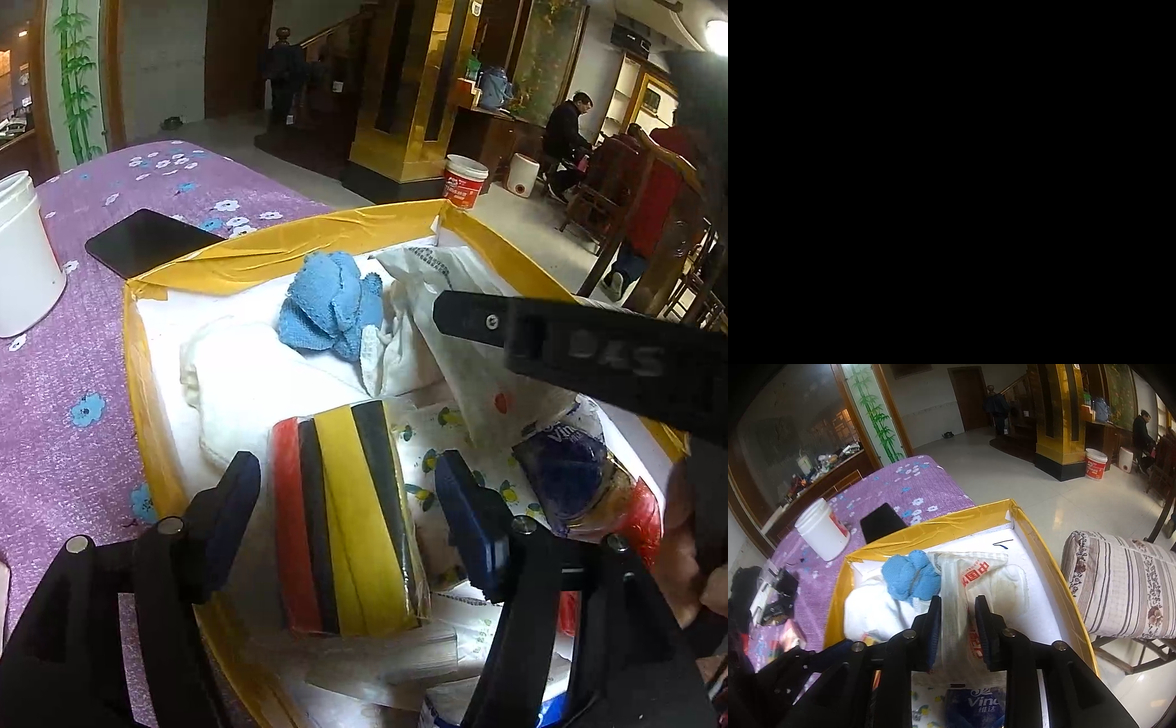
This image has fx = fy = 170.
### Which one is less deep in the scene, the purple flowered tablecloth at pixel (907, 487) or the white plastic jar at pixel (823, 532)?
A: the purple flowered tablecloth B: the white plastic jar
B

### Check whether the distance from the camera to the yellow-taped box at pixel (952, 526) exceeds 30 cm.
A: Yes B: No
B

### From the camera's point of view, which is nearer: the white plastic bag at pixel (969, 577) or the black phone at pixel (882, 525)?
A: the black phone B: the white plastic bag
B

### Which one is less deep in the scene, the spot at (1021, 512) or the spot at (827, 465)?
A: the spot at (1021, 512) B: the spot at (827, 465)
A

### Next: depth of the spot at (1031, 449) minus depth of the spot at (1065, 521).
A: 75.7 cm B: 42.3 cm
A

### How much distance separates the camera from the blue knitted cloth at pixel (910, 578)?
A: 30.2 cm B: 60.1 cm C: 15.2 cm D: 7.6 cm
C

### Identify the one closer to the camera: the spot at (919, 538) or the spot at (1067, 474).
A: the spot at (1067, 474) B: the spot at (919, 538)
B

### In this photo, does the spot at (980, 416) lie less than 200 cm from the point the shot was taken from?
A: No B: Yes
A

